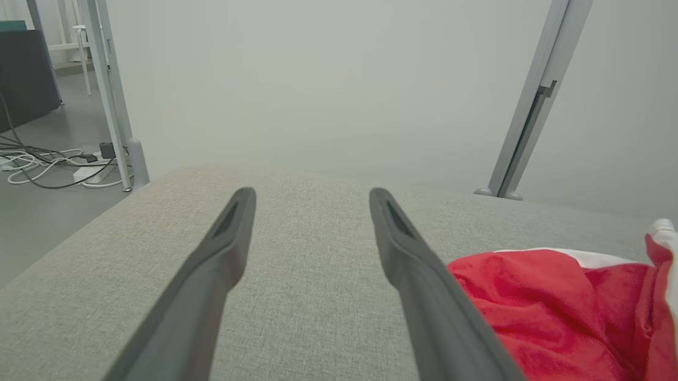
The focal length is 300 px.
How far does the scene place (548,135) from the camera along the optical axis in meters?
0.669

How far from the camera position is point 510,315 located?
0.704ft

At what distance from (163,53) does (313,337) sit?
2.551 ft

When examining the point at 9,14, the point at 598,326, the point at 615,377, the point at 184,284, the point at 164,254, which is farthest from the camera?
the point at 9,14

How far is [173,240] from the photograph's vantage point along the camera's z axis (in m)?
0.306

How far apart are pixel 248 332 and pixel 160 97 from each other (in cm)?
76.5

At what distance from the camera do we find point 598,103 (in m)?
0.622

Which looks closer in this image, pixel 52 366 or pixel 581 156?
pixel 52 366

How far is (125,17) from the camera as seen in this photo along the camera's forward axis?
2.197ft

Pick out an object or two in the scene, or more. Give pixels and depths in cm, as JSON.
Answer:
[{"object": "shorts", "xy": [572, 312], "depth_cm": 21.6}]

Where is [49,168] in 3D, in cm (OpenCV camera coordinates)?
(-121.4, -9.1, 114.7)

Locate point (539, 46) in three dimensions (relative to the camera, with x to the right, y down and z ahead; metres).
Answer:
(0.395, -0.284, 0.589)

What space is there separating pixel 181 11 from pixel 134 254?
61.9cm

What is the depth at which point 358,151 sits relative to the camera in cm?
75.2

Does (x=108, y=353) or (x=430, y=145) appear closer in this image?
(x=108, y=353)

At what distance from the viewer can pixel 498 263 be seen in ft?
0.800

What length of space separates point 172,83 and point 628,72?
1.016m

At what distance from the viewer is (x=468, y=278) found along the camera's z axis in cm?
23.4
